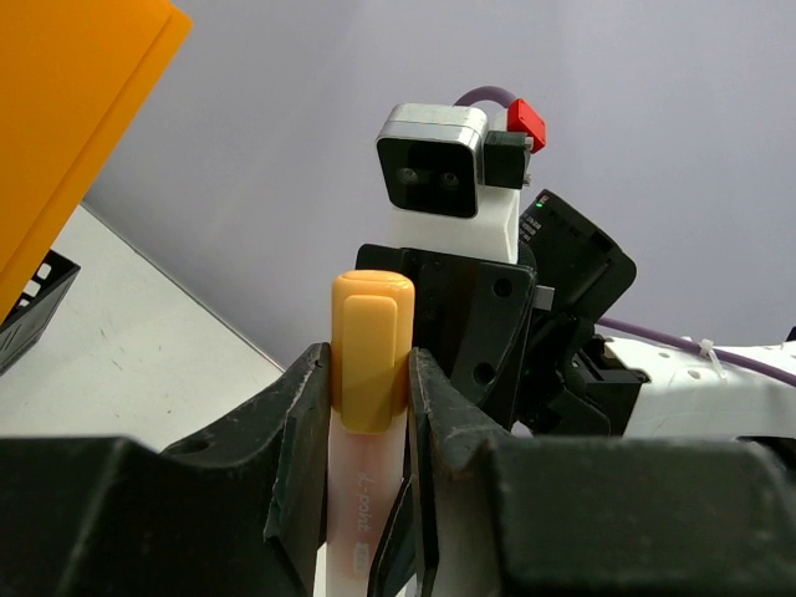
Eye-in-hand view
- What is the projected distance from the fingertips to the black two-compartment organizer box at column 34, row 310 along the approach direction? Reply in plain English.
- 13.3 cm from the fingertips.
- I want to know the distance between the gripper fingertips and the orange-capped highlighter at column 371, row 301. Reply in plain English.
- My estimate: 2.3 cm.
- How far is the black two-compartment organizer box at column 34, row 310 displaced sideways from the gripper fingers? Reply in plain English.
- About 25.2 cm left, I think.
